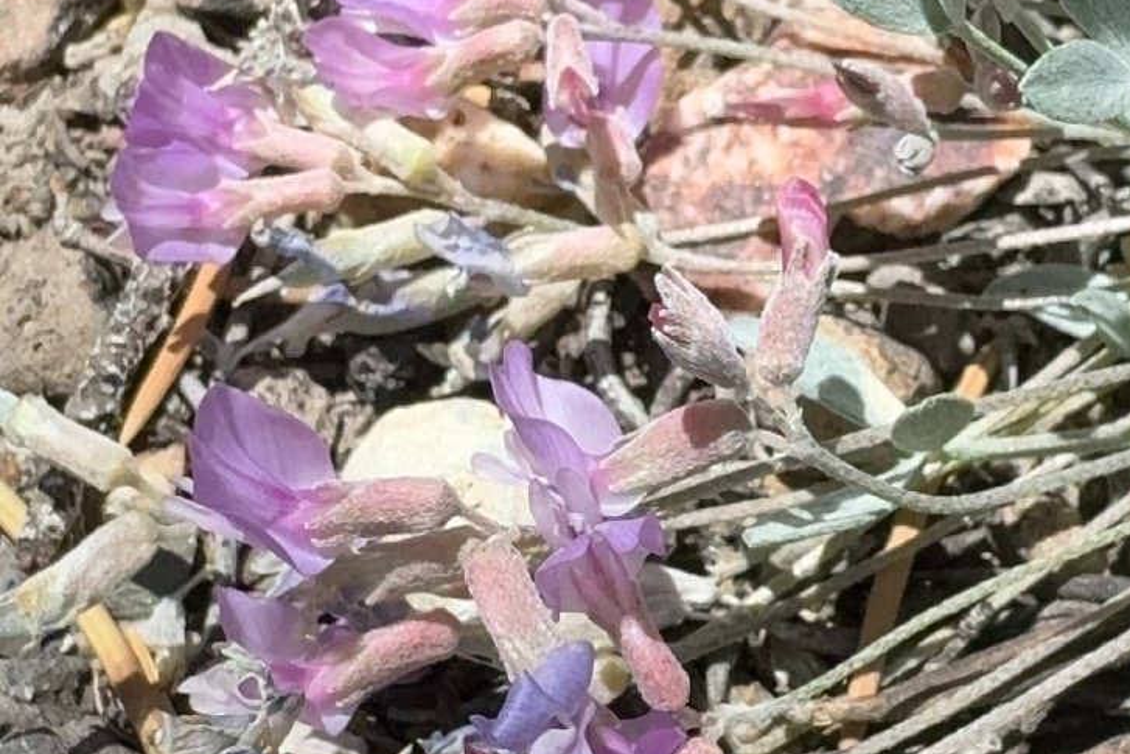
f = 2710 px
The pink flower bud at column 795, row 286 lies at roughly 18.8 centimeters from the camera.
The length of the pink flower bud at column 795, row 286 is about 1.5 centimeters.
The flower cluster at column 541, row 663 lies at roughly 18.2 centimeters from the camera.
